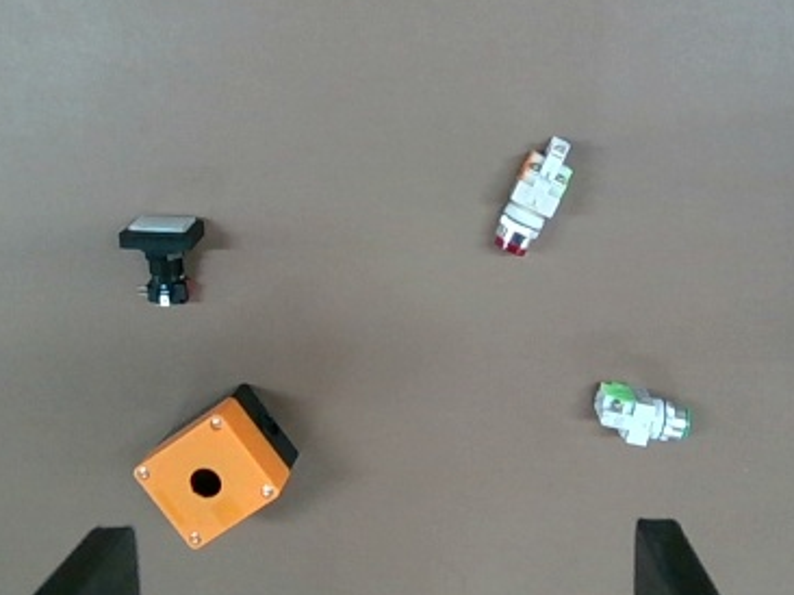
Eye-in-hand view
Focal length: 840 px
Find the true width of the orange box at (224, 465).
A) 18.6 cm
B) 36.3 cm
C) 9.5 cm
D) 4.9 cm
C
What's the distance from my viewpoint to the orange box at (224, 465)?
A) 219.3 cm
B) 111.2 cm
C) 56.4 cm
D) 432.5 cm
C
